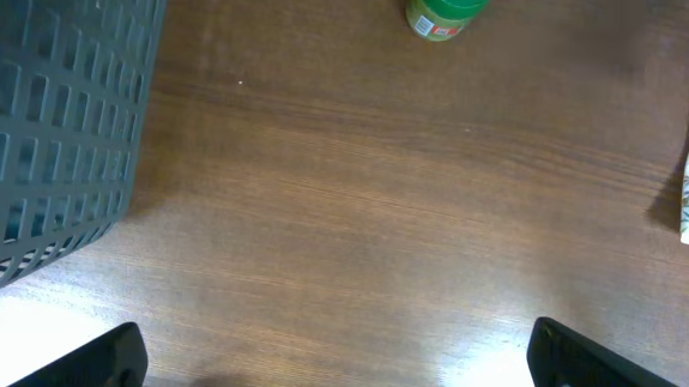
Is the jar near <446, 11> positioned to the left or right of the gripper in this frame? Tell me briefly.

Hmm, right.

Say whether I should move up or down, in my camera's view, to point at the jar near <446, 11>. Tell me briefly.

The gripper should go up.

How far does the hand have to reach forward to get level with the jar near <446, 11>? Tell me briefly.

Still 12.5 inches.

